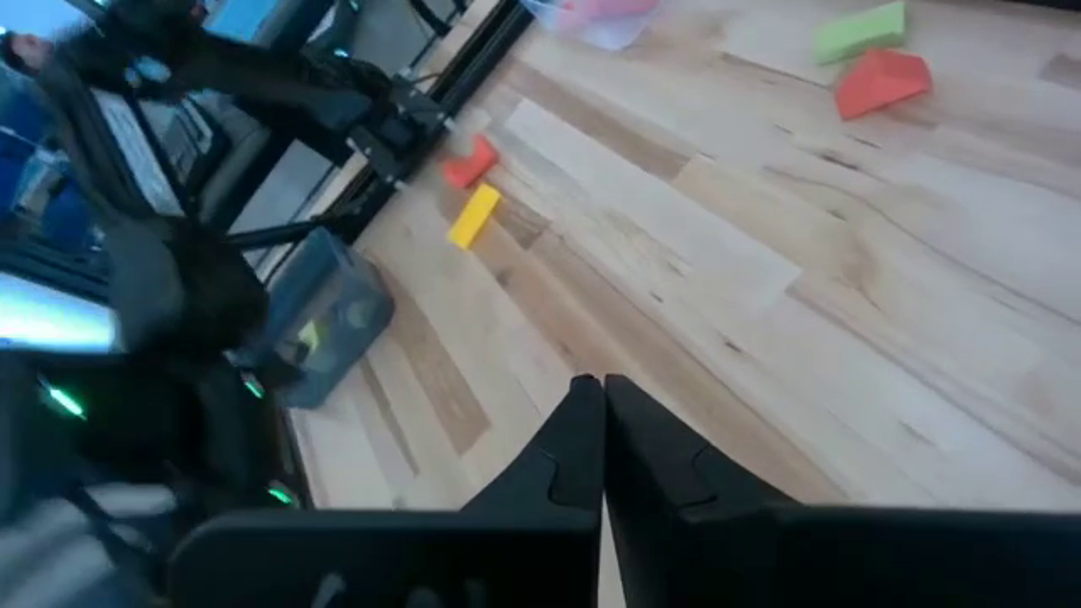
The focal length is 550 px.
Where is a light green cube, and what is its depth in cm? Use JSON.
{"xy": [869, 31], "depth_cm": 41.1}
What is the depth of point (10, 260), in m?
0.58
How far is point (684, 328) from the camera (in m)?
0.42
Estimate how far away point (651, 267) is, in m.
0.46
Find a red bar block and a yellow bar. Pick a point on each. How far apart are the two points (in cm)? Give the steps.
Red bar block: at (463, 169), depth ~ 66.6 cm
Yellow bar: at (478, 210), depth ~ 61.8 cm
Offset in the image plane ~ 6.3 cm
Depth offset = 66.6 - 61.8 = 4.8 cm
Distance = sqrt(offset in the image plane**2 + depth offset**2) = sqrt(6.3**2 + 4.8**2) = 7.9 cm
